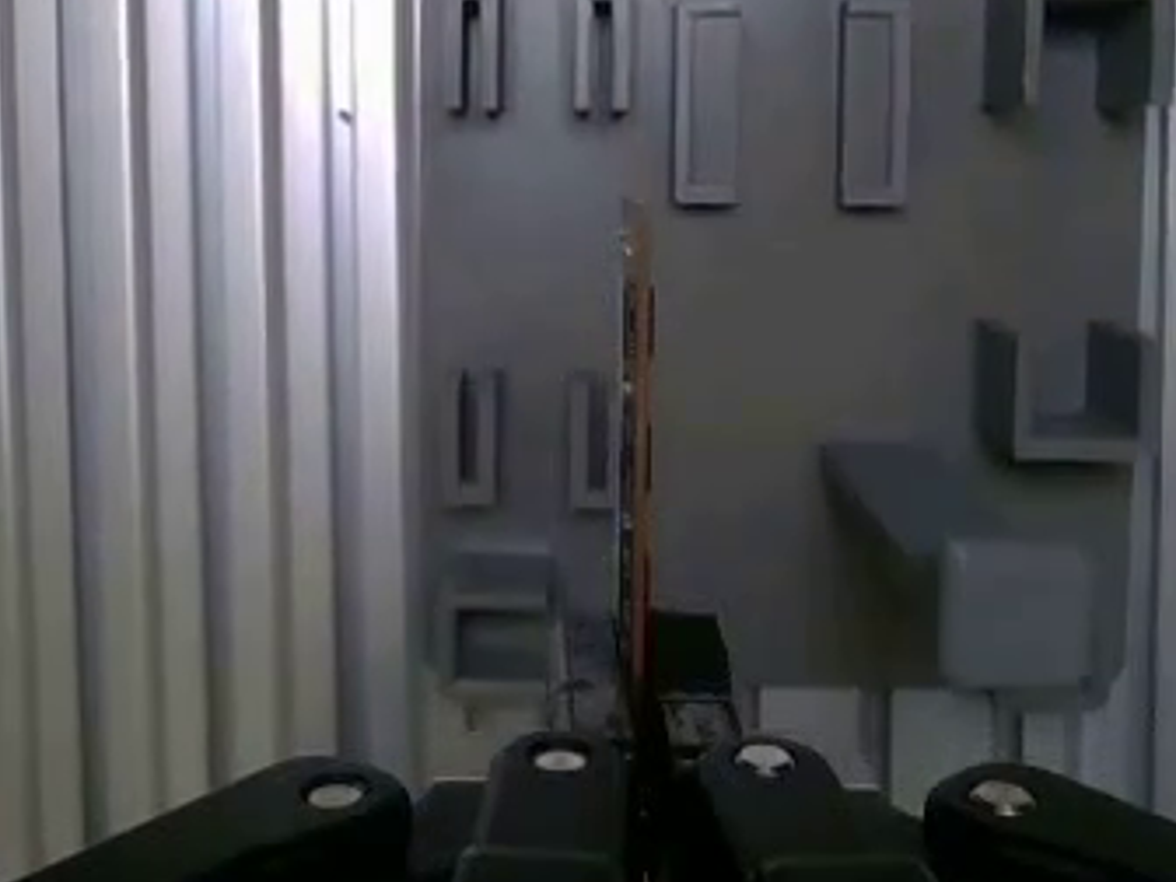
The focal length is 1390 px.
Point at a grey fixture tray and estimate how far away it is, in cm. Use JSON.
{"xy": [880, 148], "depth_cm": 38.7}
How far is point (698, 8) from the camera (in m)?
0.382
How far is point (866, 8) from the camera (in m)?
0.382
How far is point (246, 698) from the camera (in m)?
0.418
